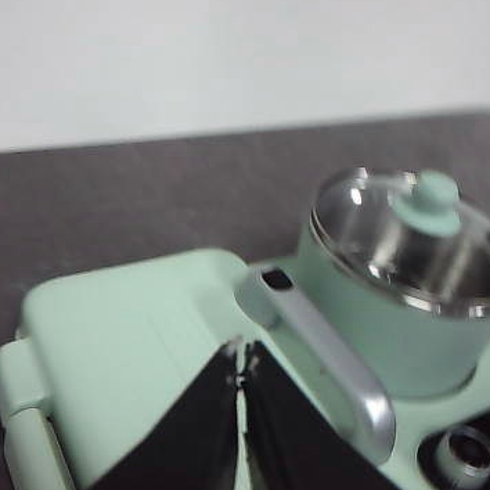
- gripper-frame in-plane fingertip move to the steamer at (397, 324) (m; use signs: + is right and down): 0.10, 0.13
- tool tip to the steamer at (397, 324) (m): 0.29
